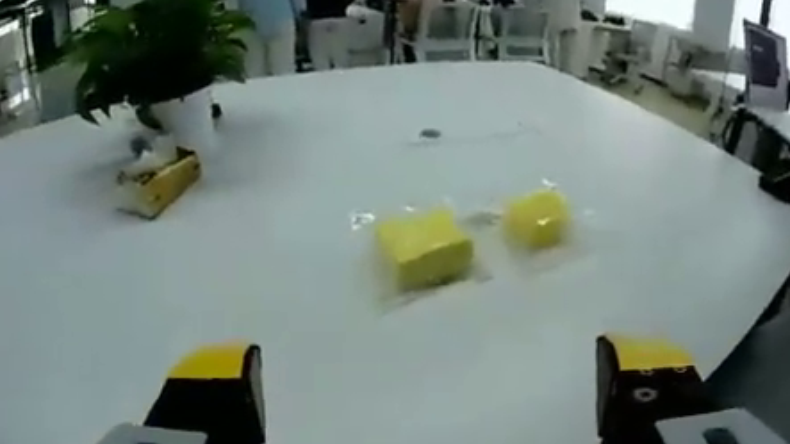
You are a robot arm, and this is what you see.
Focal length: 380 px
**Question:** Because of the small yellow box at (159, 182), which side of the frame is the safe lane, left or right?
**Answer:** Right.

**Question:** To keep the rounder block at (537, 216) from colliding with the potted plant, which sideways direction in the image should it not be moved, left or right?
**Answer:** Left.

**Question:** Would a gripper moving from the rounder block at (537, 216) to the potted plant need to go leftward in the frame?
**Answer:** Yes.

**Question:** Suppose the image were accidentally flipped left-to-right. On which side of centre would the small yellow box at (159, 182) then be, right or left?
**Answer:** Right.

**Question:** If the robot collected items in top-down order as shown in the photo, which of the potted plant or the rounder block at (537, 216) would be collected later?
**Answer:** The rounder block.

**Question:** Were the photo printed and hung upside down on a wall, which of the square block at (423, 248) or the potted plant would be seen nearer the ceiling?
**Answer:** The square block.

